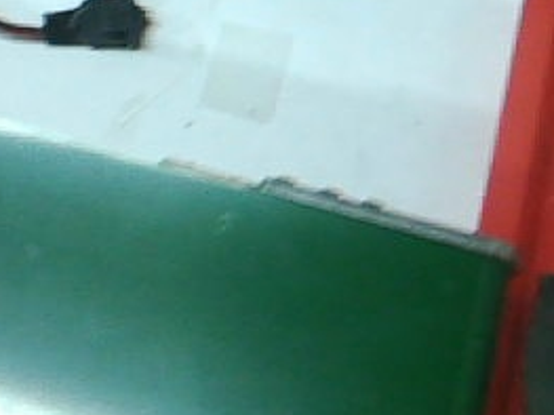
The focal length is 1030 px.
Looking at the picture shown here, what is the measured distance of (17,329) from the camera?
308mm

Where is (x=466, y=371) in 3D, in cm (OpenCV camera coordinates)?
(5.3, 4.5, 30.7)

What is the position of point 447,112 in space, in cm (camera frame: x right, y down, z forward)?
(6.5, -3.7, 40.4)

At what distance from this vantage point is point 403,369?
0.307 m

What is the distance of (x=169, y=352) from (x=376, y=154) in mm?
130

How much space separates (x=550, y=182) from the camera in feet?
1.285

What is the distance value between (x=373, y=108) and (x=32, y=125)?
0.133 meters

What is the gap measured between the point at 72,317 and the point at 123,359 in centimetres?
2.0

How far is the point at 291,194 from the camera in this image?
0.322m

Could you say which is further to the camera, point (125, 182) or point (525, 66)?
point (525, 66)

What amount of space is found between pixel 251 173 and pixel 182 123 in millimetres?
34

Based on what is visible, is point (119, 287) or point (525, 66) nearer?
point (119, 287)

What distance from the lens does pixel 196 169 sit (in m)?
0.326

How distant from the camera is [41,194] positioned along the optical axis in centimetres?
32.1

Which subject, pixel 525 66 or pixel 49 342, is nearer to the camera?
pixel 49 342

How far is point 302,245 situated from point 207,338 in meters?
0.039

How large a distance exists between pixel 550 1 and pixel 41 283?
21.2 cm

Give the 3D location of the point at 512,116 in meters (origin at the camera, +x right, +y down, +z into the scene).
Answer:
(0.082, -0.032, 0.372)

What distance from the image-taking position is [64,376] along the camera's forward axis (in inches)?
11.99

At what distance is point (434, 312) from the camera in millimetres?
311

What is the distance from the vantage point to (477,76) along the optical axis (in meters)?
0.409
